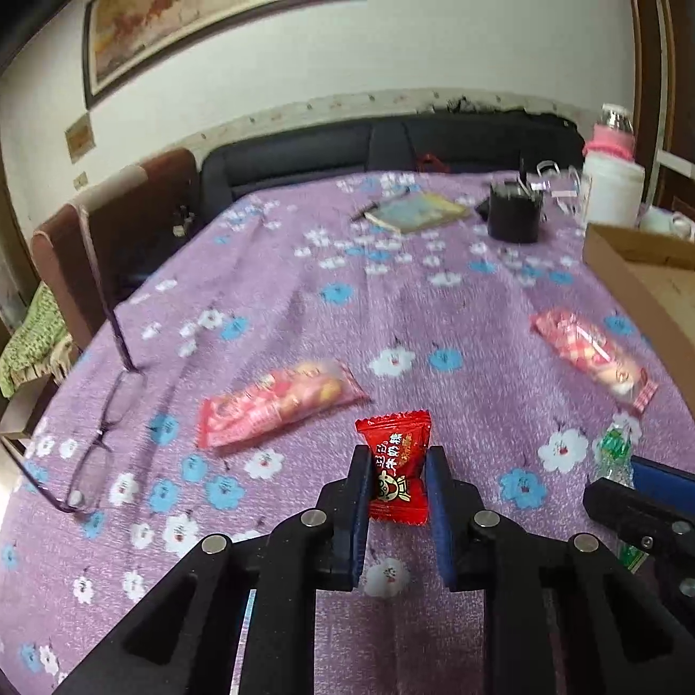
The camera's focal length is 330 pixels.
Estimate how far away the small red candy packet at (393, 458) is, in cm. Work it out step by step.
True size ≈ 4.1 cm
Opposite edges: (393, 413), (393, 522)
Size in the image = 522 − 413 = 109 px
Depth = focal length × true size / size in the image = 330 × 4.1 / 109 = 12.4 cm
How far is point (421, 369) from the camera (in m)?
0.193
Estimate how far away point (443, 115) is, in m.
1.092
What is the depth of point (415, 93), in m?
1.109
